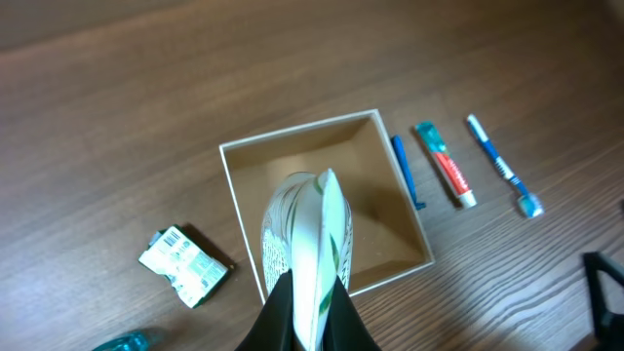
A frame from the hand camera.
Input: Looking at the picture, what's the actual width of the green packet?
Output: 4.7 cm
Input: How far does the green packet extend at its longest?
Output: 9.3 cm
